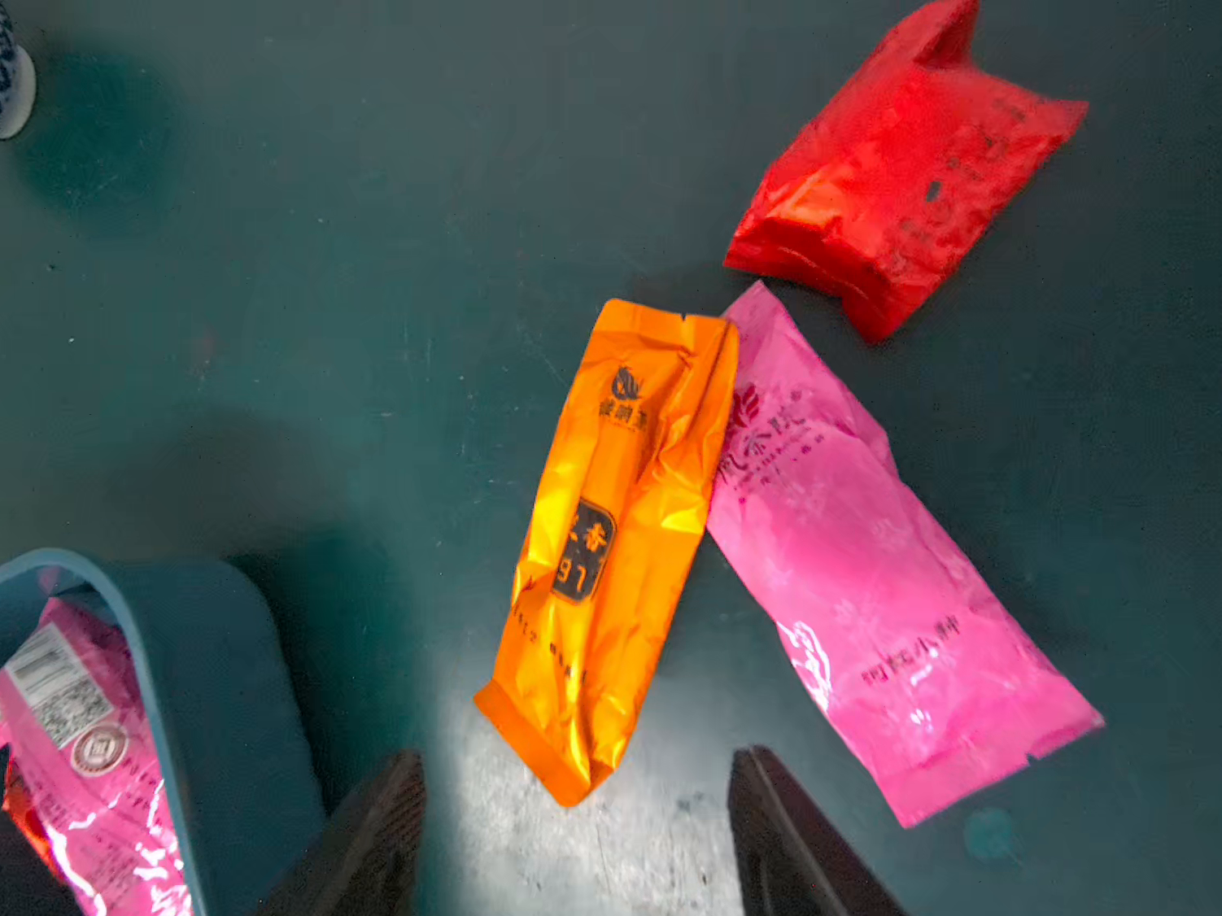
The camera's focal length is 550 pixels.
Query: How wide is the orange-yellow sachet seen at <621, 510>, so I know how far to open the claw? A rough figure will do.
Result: The orange-yellow sachet seen at <621, 510>: about 0.05 meters.
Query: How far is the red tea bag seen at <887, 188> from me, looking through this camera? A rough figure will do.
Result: About 0.14 meters from the camera.
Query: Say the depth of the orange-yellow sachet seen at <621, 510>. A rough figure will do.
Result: Roughly 0.16 meters from the viewpoint.
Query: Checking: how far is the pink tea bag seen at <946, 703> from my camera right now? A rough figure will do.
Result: 0.14 meters.
